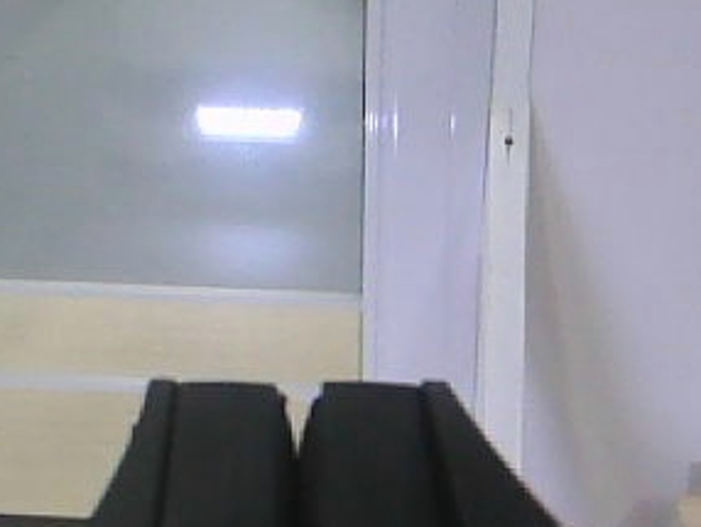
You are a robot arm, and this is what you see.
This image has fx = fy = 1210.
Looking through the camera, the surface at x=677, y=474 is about 1228 mm away.
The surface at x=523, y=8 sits 1003 mm from the camera.
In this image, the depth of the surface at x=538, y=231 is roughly 1106 mm.
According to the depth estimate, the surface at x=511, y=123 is 1053 mm from the camera.
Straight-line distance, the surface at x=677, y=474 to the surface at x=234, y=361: 445 mm.
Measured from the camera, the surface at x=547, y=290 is 1133 mm away.
